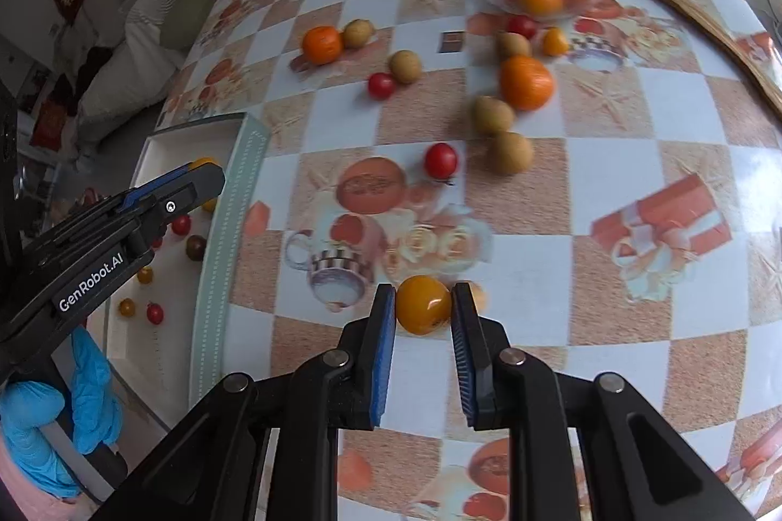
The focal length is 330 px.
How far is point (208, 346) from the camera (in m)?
0.207
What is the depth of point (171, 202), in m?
0.124
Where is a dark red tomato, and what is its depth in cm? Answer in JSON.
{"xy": [439, 163], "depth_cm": 19.5}
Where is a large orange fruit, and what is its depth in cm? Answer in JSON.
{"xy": [526, 85], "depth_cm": 18.4}
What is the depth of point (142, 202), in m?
0.105
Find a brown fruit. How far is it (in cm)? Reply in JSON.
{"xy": [511, 151], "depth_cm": 18.1}
